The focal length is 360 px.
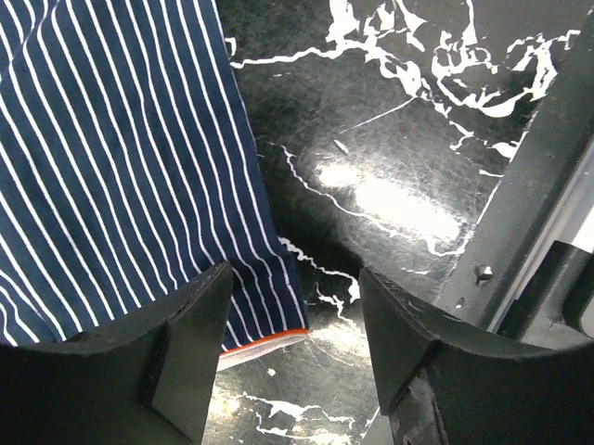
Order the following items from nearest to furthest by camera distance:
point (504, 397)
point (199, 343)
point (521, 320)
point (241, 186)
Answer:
point (504, 397)
point (199, 343)
point (241, 186)
point (521, 320)

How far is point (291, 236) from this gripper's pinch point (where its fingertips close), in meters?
0.015

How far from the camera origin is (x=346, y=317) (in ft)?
0.521

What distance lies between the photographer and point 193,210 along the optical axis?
14.6 centimetres

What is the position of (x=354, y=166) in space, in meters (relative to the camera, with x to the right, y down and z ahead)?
(0.023, -0.024, 0.147)

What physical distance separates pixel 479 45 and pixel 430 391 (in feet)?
0.433

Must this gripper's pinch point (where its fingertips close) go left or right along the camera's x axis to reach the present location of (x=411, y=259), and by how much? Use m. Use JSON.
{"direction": "right", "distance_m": 0.050}

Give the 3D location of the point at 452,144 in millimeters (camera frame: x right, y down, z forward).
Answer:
(63, -33, 147)

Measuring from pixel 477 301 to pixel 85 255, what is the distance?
0.593 ft

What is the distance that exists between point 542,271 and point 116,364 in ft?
0.583

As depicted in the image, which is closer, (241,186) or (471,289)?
(241,186)

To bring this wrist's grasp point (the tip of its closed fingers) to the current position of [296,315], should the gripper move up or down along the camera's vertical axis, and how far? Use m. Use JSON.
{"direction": "down", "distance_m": 0.019}

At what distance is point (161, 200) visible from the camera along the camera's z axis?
145 millimetres

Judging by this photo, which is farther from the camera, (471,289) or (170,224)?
(471,289)

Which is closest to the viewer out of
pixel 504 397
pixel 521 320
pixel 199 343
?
pixel 504 397

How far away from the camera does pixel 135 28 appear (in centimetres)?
13.3

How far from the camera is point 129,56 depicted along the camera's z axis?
0.134 m

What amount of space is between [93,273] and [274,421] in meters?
0.104

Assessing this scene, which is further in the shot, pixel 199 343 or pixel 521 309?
pixel 521 309

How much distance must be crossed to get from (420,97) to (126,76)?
114 millimetres

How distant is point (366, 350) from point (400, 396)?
73 millimetres

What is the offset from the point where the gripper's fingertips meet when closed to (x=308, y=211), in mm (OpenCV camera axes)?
(6, -25, 1)

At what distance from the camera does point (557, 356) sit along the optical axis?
4.2 cm

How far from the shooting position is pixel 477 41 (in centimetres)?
14.0

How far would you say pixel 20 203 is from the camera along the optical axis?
0.453 ft

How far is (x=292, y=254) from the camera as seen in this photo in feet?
0.499

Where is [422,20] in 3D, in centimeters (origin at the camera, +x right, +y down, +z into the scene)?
(4.8, -7.9, 13.8)
